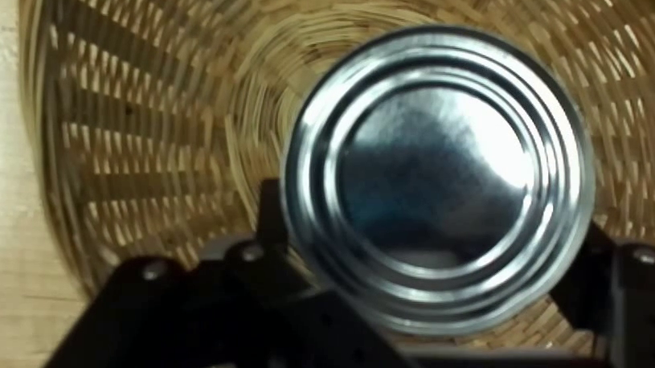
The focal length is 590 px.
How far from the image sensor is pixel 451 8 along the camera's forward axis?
0.198 m

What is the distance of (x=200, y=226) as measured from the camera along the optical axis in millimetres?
206

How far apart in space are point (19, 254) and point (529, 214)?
0.611ft

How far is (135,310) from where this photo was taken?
10.0 cm

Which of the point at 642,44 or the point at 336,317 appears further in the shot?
the point at 642,44

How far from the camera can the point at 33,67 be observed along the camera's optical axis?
0.151m

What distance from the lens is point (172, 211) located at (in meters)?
0.199

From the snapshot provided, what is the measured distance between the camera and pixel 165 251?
0.641ft

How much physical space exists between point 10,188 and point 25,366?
0.069 metres

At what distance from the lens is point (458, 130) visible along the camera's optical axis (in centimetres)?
12.3

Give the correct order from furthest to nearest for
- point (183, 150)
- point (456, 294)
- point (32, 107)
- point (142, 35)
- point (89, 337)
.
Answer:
point (183, 150), point (142, 35), point (32, 107), point (456, 294), point (89, 337)

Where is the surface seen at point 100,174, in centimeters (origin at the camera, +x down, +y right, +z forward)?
(-0.3, -6.9, 17.6)

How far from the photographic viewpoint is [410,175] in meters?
0.125

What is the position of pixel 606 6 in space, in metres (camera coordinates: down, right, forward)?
(-0.049, 0.076, 0.161)

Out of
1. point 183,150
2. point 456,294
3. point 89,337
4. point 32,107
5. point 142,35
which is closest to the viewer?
point 89,337

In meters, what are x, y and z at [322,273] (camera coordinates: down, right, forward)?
(0.019, -0.001, 0.127)

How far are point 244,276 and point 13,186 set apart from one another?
0.148 metres

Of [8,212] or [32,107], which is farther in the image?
[8,212]

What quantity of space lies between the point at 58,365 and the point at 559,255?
96mm

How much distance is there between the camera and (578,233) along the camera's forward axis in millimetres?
125

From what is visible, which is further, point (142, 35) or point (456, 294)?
point (142, 35)

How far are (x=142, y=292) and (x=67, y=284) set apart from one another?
0.444ft

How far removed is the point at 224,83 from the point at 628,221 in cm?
13.8
